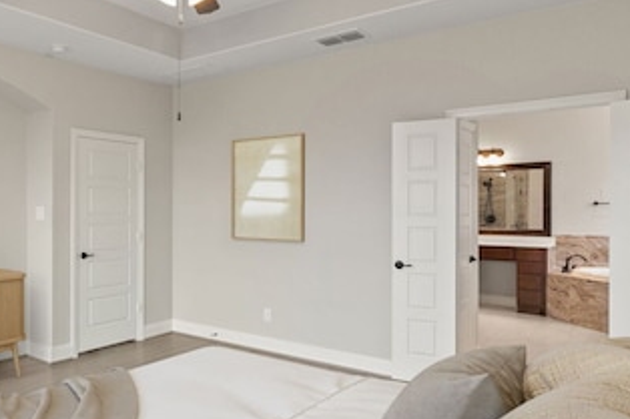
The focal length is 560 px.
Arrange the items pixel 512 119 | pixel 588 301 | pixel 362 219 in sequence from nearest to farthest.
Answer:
1. pixel 362 219
2. pixel 588 301
3. pixel 512 119

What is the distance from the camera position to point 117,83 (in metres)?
5.16

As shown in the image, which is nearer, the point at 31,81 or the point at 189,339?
the point at 31,81

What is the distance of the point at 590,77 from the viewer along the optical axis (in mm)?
4101

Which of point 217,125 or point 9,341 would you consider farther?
point 217,125

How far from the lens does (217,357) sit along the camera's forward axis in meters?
2.55

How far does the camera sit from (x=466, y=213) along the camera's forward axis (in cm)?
459

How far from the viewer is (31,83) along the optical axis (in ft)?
14.1

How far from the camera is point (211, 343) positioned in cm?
530

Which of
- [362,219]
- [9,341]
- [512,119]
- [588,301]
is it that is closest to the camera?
[9,341]

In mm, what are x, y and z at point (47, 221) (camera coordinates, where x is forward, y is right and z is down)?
(4561, -2356, 106)

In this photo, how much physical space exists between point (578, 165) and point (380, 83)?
167 inches

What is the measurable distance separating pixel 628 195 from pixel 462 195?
0.99 meters

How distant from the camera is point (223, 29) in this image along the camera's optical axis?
187 inches

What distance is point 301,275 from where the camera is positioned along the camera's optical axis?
202 inches

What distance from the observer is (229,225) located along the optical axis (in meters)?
5.50

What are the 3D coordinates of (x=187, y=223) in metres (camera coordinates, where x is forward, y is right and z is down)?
(5.75, -1.36, 0.15)

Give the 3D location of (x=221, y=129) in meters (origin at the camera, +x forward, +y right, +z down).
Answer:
(5.53, -0.96, -0.80)

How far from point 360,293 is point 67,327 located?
8.45 ft

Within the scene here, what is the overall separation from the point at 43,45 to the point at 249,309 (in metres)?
3.01

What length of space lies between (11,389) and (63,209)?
161cm

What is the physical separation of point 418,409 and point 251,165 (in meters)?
4.06

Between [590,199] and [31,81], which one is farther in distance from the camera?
[590,199]
